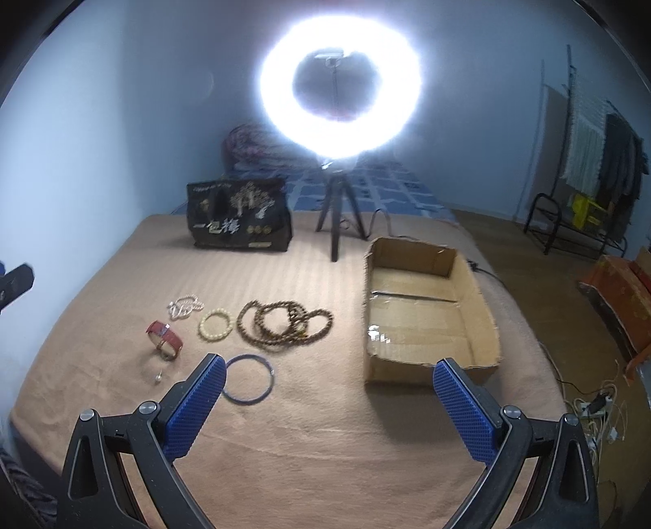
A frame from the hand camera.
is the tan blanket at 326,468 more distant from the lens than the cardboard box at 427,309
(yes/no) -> no
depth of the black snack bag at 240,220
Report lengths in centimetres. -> From the lens, the black snack bag at 240,220 is about 49.1 centimeters away.
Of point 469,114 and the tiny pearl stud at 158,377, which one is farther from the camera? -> From the camera's viewpoint, the farther of the tiny pearl stud at 158,377 and point 469,114 is point 469,114.
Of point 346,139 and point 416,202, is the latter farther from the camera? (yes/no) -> yes
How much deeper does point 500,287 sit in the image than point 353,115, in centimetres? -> From the viewpoint, point 500,287 is farther than point 353,115 by approximately 7.2 centimeters.
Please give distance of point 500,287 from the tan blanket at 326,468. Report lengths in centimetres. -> A straight line from point 500,287 to the tan blanket at 326,468 would be 47.7 centimeters long.
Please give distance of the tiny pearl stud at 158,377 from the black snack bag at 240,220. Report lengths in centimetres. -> The tiny pearl stud at 158,377 and the black snack bag at 240,220 are 34.8 centimeters apart.
